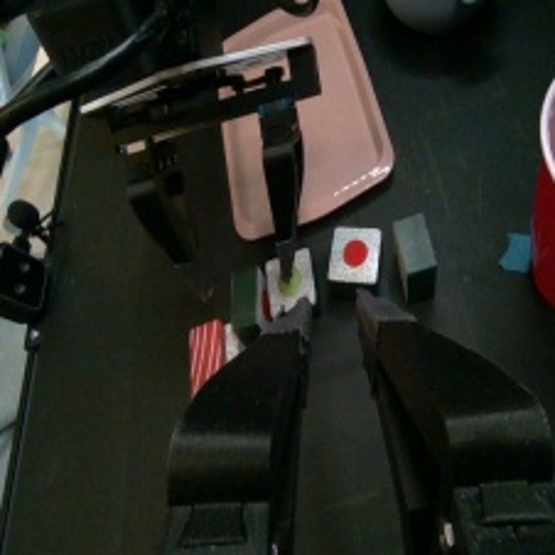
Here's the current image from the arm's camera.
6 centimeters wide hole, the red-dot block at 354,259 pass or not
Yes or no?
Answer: yes
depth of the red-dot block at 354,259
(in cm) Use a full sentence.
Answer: The camera sees the red-dot block at 354,259 at a depth of 29.9 centimeters.
